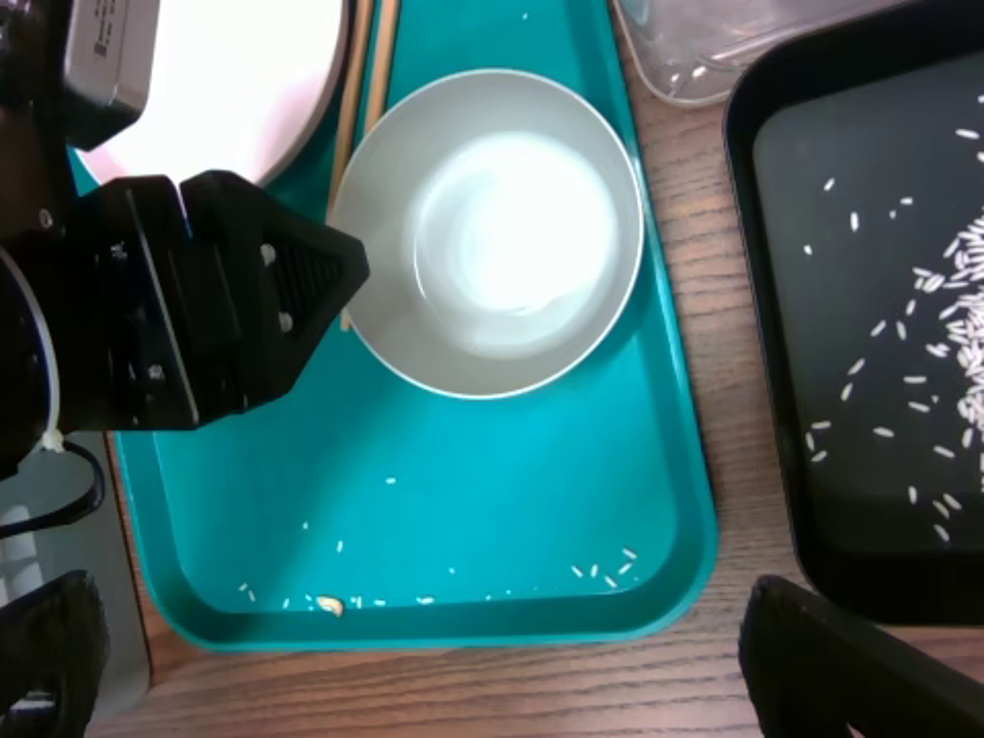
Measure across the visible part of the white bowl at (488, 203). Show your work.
Physical size: about 12.1 cm
Edges: (461, 75), (521, 391)
Size in pixels = sqrt((521 - 461)^2 + (391 - 75)^2) = 322 px
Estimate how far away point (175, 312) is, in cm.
16.9
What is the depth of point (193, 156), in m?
0.349
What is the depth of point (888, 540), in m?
0.237
